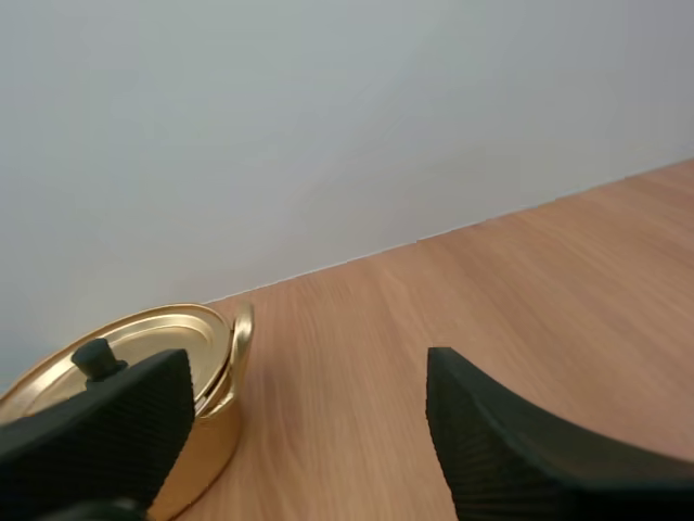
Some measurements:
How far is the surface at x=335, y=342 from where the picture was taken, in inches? 14.8 in
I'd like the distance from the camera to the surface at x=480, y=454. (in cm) 7.9 cm
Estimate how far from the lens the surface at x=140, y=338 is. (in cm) 30.1 cm
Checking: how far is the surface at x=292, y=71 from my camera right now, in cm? 40.7 cm
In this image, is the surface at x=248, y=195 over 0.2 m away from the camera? Yep
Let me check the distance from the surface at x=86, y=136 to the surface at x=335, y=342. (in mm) 311 mm
